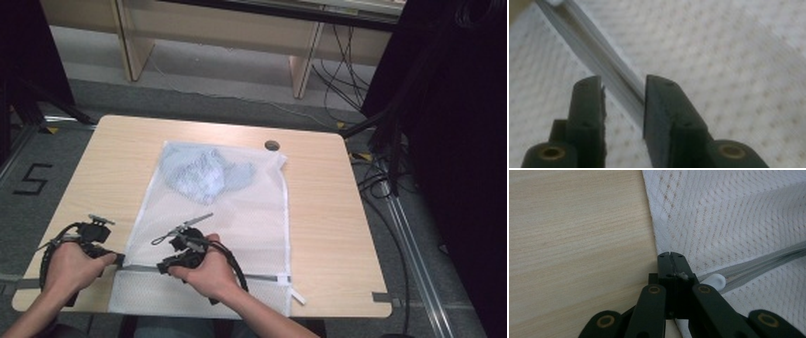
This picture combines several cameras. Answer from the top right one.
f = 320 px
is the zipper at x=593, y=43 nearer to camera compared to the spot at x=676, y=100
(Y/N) N.
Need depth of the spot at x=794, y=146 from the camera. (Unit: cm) 13.3 cm.
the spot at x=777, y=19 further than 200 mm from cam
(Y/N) N.
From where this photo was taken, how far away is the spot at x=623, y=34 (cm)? The spot at x=623, y=34 sits about 16.1 cm away.
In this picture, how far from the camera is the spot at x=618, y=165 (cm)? Around 14.4 cm.
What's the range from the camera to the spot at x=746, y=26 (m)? Maybe 0.149 m.
